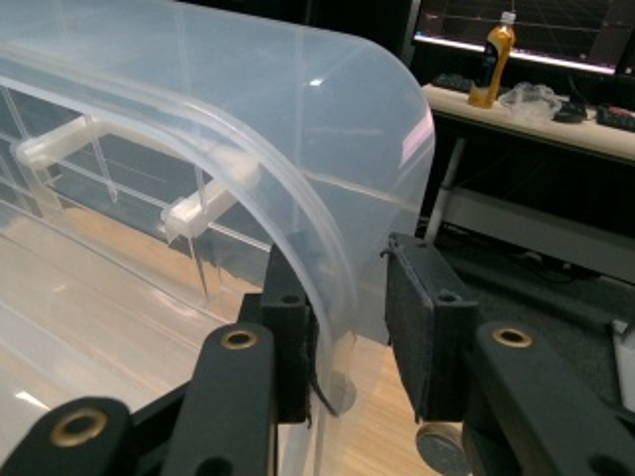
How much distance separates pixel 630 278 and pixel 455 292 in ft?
5.587

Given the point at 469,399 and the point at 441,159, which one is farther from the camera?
the point at 441,159

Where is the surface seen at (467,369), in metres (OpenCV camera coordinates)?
(0.026, 0.023, 0.076)

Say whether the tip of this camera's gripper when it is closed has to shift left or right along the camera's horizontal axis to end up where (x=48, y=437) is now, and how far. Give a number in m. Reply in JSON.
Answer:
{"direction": "left", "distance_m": 0.040}

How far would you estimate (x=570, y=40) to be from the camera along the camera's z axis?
1250 millimetres

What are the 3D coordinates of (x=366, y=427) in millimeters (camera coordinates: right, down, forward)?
(41, 158, 360)

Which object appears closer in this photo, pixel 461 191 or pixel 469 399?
pixel 469 399

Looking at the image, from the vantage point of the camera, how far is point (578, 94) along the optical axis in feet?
4.299

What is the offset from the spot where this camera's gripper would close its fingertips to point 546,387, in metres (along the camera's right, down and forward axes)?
(0.024, 0.014, -0.053)

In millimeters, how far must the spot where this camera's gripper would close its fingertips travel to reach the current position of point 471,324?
42

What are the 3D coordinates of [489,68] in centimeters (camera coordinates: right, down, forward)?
(42.9, -42.4, 107.8)

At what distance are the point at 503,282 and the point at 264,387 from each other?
1.880 metres

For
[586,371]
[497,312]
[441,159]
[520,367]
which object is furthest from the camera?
[441,159]

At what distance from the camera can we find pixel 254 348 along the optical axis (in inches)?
2.72

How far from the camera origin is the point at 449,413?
7.9 centimetres

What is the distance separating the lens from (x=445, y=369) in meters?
0.077

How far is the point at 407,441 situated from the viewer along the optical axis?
35.5 centimetres

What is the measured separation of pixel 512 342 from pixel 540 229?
63.20 inches

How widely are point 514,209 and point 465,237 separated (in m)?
0.546

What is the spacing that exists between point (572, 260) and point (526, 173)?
0.374 m

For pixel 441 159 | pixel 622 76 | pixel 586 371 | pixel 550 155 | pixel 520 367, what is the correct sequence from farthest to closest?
pixel 441 159
pixel 586 371
pixel 622 76
pixel 550 155
pixel 520 367

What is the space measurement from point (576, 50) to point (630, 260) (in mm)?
694

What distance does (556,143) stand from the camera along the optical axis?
912 mm

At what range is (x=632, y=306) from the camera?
1741 millimetres

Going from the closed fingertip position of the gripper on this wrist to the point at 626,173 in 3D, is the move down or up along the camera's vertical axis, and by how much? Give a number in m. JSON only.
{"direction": "up", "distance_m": 0.137}

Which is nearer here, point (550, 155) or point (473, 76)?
point (550, 155)

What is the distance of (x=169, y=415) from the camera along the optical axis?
6.6cm
